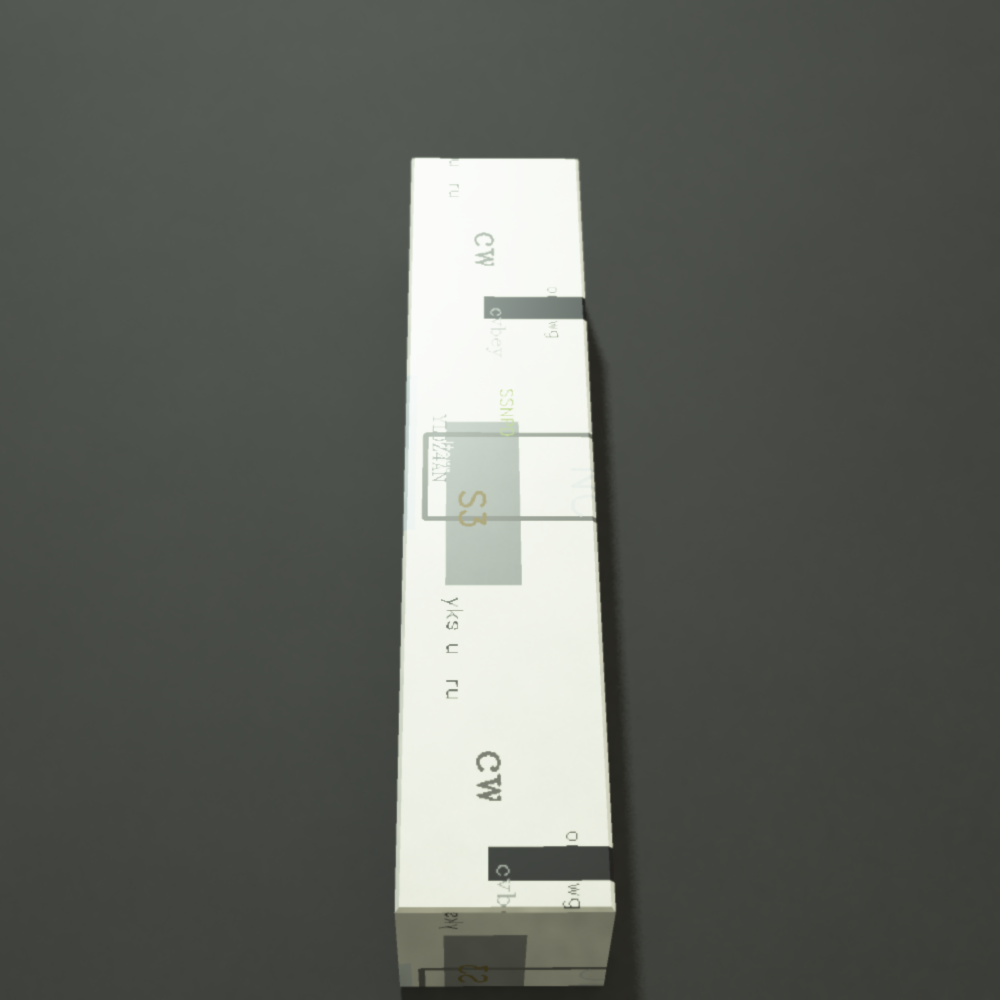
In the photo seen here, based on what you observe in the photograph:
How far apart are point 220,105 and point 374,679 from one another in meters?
0.190

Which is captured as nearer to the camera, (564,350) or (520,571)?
(520,571)

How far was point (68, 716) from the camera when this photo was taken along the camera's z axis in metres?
0.412

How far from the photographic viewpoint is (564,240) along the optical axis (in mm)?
444

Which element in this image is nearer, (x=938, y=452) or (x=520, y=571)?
(x=520, y=571)

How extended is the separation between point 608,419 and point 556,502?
6.7cm

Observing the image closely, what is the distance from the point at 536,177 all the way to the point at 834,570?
0.119 metres

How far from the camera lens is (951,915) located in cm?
38.8

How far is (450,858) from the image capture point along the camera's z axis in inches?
13.87

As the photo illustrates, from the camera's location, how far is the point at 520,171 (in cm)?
45.7

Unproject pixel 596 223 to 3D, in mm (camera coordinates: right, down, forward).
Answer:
(26, -74, 500)

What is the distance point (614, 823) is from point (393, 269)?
166mm

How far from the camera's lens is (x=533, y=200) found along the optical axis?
0.452 metres

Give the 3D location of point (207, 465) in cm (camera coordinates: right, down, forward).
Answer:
(-7.0, -0.8, 45.2)

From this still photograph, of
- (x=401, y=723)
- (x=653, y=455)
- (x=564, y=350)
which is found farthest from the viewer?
(x=653, y=455)

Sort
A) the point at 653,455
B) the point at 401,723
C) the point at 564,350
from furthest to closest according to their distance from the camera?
the point at 653,455 → the point at 564,350 → the point at 401,723

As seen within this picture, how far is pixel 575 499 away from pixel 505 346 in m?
0.045

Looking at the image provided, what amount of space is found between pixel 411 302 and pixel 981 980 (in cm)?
19.2

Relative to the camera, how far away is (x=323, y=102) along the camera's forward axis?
52.6 centimetres

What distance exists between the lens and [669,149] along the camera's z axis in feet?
1.697

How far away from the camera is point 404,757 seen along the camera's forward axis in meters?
0.364

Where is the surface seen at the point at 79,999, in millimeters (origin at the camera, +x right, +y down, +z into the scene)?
(-84, 100, 375)

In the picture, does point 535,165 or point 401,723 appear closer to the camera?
point 401,723
